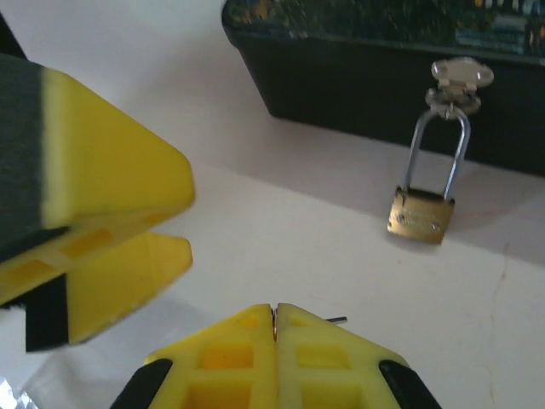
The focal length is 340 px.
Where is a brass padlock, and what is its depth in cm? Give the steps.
Location: (421, 213)
Edge pixels: (414, 238), (451, 104)
Span in pixels = √((451 - 414)² + (238 - 104)²) = 139 px
Physical span ≈ 7.1 cm
Depth = focal length × physical span / span in pixels = 340 × 7.1 / 139 = 17.4 cm
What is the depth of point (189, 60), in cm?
29.0
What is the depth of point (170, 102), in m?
0.280
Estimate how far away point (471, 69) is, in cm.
13.1
